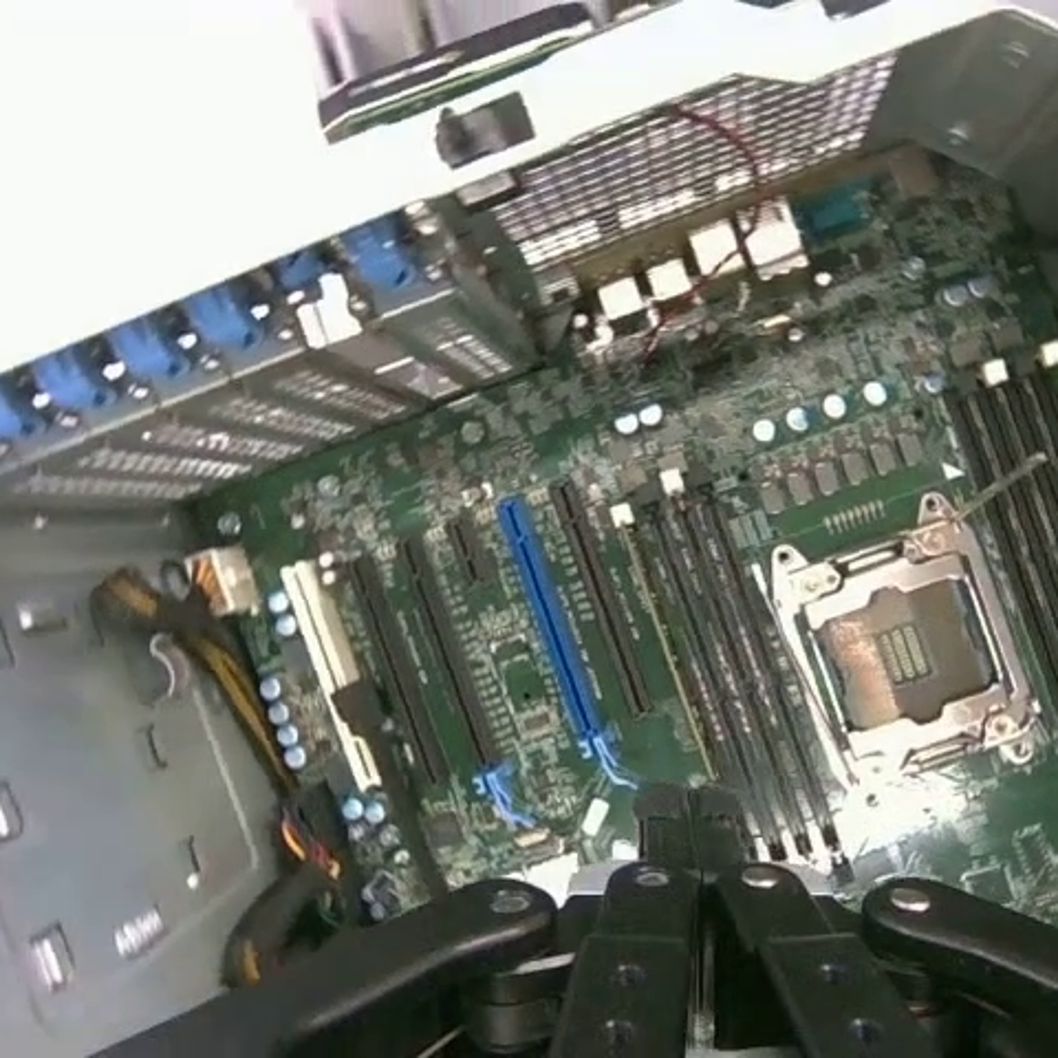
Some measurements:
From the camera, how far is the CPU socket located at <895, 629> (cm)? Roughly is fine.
31
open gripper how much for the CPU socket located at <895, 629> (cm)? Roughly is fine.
7
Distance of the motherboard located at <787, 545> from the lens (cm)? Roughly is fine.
31
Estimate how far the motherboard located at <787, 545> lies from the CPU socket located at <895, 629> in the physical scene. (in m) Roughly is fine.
0.05
